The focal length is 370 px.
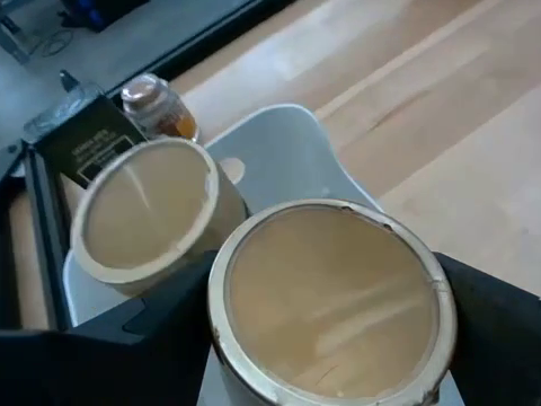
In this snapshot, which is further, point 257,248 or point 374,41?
point 374,41

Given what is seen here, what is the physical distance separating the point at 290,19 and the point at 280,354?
352 millimetres

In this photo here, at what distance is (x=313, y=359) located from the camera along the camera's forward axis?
8.1 centimetres

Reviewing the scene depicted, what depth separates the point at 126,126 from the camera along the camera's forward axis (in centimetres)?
26.5

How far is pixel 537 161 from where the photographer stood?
0.697 feet

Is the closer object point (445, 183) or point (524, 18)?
point (445, 183)

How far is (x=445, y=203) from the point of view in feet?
0.712

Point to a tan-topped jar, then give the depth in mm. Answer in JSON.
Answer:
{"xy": [327, 303], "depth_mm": 89}

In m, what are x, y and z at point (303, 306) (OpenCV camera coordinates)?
(0.008, 0.025, 0.089)

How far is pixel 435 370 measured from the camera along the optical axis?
7.1 centimetres

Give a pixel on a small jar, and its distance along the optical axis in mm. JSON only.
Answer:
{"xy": [156, 104], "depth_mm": 272}

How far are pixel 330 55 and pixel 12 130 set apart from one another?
7.540 ft

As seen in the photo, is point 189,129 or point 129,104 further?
point 189,129

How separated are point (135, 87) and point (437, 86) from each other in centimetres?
22.4

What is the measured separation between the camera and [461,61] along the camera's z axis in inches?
10.54

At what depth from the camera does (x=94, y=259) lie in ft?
0.387

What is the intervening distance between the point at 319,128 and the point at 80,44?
2640mm

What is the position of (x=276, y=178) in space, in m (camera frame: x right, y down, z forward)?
(0.003, -0.013, 0.195)

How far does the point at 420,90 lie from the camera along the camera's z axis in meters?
0.265
